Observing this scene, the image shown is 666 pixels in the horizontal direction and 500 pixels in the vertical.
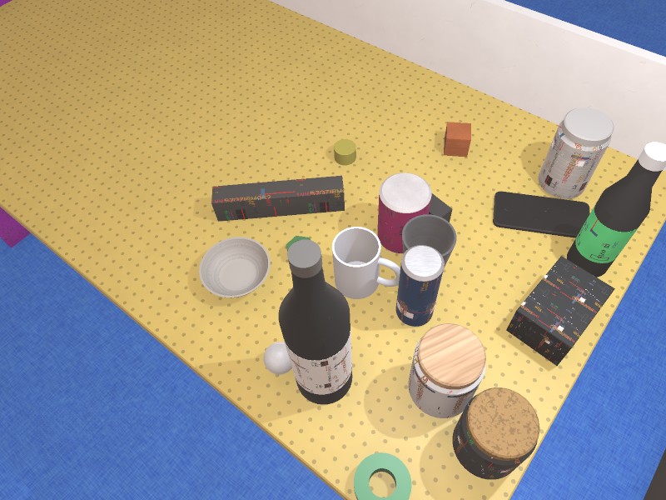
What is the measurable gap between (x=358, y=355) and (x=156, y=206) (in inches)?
17.01

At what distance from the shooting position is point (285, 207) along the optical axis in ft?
2.799

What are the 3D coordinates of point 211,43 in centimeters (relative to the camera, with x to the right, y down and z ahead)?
(-26.2, -44.6, 114.3)

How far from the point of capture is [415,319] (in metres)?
0.727

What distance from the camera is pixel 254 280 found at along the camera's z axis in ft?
2.621

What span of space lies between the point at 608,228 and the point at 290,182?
1.518 feet

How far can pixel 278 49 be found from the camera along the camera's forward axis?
3.679 ft

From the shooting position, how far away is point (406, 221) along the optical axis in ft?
2.446

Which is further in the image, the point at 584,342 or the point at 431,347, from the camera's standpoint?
the point at 584,342

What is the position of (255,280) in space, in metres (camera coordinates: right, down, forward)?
(-0.116, 0.046, 0.797)

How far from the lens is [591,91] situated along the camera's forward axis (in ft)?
3.088

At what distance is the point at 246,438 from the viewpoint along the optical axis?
1270mm

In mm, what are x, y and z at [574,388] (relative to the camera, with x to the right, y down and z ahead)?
(595, 341, 1301)

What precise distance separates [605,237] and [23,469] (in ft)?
4.391

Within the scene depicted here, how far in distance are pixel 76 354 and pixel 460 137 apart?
1142 millimetres

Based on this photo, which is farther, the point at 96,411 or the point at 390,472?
the point at 96,411

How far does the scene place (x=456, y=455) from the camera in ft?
2.104

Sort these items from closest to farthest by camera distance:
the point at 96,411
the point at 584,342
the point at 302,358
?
1. the point at 302,358
2. the point at 584,342
3. the point at 96,411

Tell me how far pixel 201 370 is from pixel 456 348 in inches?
13.76

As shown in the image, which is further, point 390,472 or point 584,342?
point 584,342

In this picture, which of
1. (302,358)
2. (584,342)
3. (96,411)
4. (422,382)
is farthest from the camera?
(96,411)

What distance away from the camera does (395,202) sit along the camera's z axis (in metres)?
0.735

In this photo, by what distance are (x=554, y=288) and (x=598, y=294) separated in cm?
5.7
